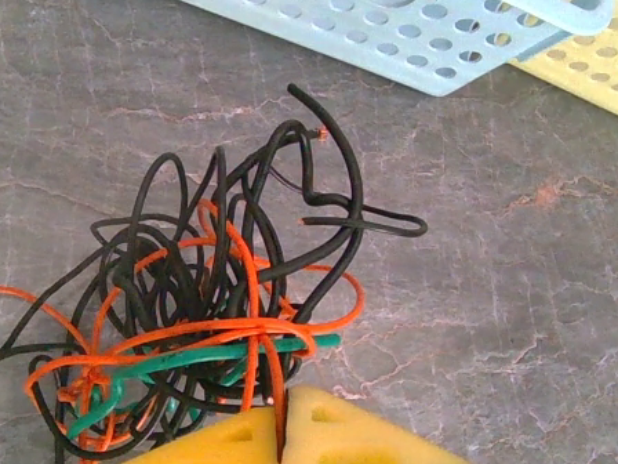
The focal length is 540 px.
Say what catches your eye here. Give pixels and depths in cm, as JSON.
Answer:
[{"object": "grey table", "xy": [557, 301], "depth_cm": 26.9}, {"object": "blue basket", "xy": [420, 39], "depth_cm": 20.8}]

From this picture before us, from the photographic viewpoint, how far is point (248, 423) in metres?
0.080

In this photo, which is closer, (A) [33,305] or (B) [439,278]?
(A) [33,305]

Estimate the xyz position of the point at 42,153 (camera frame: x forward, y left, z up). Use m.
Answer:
(0.182, 0.093, 0.027)

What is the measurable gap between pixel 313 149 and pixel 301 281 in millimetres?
56

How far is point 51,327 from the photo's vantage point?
0.569ft

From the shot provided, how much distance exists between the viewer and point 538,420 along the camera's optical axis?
250 millimetres

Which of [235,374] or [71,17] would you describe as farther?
[71,17]

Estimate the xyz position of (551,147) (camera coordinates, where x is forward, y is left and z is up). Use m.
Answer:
(0.289, -0.126, 0.044)

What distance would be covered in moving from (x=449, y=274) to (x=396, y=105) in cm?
8.0

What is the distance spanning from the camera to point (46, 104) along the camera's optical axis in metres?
0.186

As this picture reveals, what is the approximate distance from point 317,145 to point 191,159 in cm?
5.5

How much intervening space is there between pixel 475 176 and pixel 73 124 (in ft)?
0.589

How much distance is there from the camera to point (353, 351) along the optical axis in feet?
0.714

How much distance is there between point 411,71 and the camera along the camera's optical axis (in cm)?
23.3

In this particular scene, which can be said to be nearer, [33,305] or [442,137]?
[33,305]

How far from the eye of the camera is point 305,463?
6.6 centimetres

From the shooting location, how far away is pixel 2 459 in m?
0.161
